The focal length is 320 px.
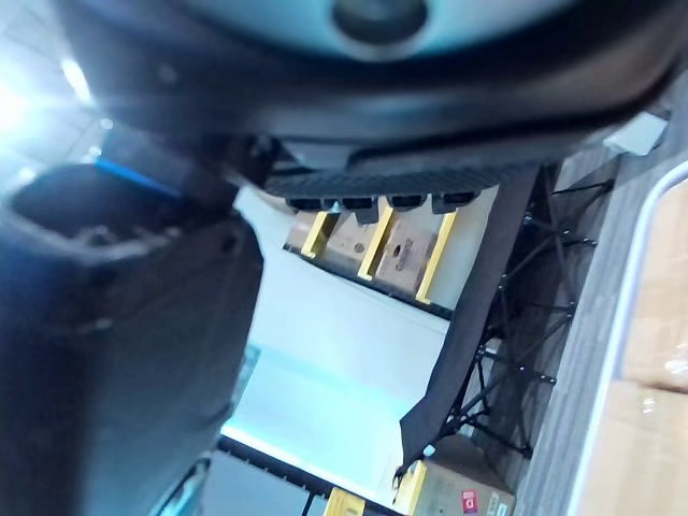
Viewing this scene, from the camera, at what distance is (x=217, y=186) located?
5.4 cm

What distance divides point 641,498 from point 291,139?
0.396 m

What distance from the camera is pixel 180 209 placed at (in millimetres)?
50

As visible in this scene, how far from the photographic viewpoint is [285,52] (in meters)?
0.045

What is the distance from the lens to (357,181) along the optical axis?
0.071 m

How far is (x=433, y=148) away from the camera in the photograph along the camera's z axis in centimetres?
5.7

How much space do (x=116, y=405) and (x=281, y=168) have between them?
4.8 cm

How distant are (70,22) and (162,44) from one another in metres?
0.011

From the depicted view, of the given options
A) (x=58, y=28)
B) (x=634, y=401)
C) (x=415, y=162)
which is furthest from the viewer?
(x=634, y=401)

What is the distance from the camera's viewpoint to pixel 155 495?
2.54 inches

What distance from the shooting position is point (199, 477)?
7.4 cm

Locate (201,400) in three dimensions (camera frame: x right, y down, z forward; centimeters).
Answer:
(-3.0, 2.6, 6.5)

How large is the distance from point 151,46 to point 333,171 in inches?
1.35

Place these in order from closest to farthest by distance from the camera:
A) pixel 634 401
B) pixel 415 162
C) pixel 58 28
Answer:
pixel 58 28 → pixel 415 162 → pixel 634 401

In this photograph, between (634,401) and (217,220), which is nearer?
(217,220)

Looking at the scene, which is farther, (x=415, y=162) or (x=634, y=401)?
(x=634, y=401)

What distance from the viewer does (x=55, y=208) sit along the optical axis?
0.138 ft

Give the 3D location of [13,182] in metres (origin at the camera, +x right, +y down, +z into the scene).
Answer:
(-0.042, -0.011, 0.040)

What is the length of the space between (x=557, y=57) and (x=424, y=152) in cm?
2.2

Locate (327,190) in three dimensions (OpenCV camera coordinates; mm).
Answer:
(-6, -18, 77)

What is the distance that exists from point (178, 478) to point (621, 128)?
106 mm

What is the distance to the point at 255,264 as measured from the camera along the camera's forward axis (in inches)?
2.44

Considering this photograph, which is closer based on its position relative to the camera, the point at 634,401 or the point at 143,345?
the point at 143,345
